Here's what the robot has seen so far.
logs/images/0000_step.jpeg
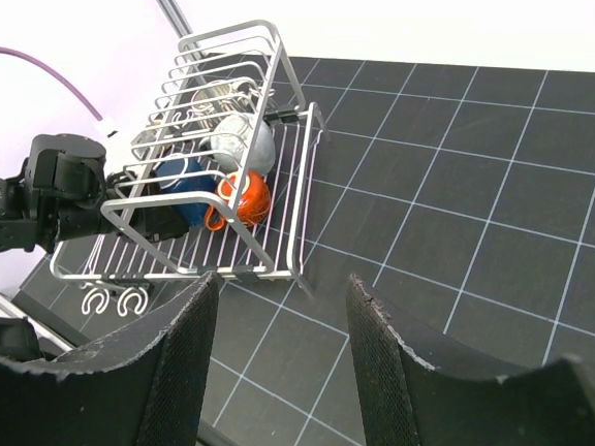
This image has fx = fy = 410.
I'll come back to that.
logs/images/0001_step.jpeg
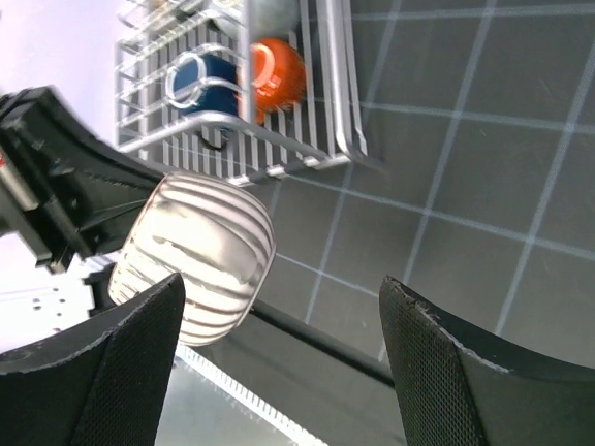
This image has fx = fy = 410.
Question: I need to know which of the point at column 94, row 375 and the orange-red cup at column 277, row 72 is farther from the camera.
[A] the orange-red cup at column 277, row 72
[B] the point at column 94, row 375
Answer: [A]

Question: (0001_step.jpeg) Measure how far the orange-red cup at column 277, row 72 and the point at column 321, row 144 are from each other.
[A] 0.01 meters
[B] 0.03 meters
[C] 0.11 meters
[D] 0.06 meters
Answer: [C]

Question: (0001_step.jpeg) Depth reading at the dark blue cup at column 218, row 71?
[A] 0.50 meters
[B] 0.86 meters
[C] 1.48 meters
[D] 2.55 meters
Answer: [A]

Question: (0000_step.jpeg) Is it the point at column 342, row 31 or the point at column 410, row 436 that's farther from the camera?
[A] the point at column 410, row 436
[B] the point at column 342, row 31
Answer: [B]

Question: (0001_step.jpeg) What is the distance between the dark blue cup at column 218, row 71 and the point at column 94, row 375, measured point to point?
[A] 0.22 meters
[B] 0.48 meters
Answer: [B]

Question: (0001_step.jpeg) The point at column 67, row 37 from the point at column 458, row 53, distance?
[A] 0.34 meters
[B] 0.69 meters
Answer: [B]

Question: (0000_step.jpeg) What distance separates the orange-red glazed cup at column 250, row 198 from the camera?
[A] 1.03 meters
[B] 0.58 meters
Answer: [B]

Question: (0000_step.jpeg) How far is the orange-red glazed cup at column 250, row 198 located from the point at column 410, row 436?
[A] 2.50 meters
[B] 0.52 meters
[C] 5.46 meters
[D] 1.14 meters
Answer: [B]

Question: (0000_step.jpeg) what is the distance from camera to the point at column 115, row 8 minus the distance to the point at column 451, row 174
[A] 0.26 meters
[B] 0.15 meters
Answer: [A]

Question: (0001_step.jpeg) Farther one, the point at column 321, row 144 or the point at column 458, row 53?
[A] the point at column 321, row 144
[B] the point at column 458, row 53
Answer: [A]

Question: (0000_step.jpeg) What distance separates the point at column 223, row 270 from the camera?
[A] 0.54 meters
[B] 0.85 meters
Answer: [A]

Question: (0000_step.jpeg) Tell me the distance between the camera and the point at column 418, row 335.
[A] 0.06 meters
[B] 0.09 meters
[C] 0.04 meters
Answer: [B]

